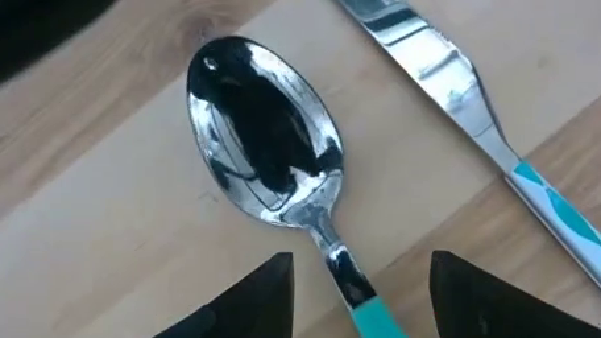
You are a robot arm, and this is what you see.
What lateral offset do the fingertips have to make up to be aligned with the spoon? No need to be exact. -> Left 3 cm
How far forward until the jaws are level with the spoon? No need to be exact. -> 2 cm
